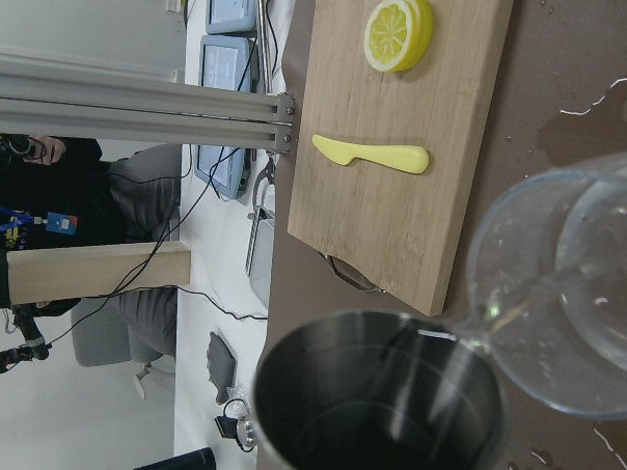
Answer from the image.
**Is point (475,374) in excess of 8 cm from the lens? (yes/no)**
Yes

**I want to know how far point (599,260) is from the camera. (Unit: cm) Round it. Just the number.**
16

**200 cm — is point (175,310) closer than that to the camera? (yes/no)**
Yes

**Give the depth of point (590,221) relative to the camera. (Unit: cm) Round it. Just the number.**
16

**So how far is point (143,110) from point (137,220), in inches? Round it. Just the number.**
40

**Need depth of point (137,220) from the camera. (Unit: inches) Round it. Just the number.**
56

